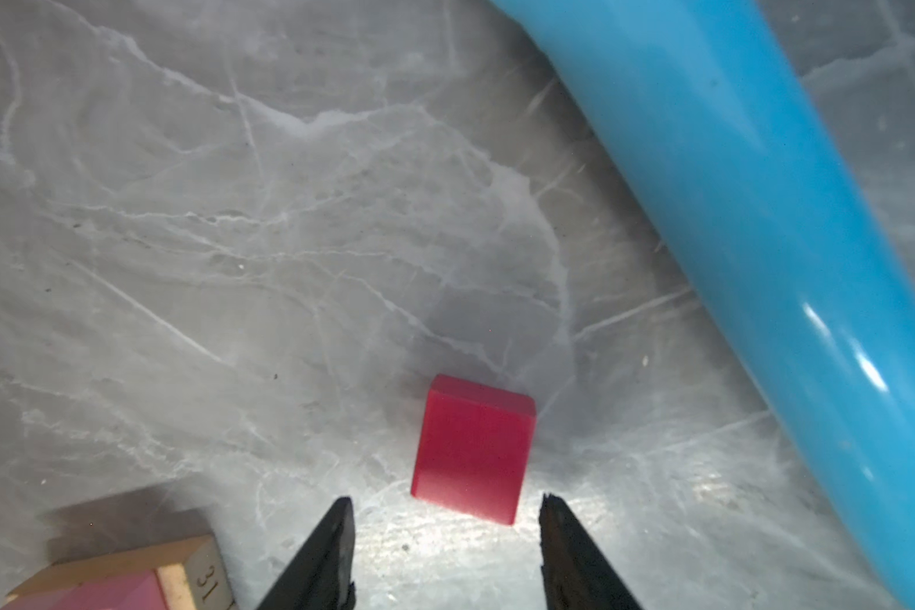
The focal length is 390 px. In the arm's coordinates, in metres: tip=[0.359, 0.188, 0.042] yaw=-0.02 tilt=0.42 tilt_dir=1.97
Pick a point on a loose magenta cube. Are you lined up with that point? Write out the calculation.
Loose magenta cube: at (473, 448)
Where the gripper would land: (454, 484)
Error right in the picture ≈ 0.005 m
Error up in the picture ≈ 0.010 m
Picture right, in the arm's axes = (cos(yaw), sin(yaw)) = (cos(-0.02), sin(-0.02)) = (1.000, -0.020)
Picture up, in the arm's axes = (-sin(yaw), cos(yaw)) = (0.020, 1.000)
Move = error right × picture right + error up × picture up = 0.005 × (1.000, -0.020) + 0.010 × (0.020, 1.000) = (0.005, 0.010) m
New position = tip + move = (0.359, 0.188) + (0.005, 0.010) = (0.364, 0.198) m
Distance to move = √(0.005² + 0.010²) = 0.011 m
Lined up (within 0.02 m)? 0.011 < 0.02, so yes
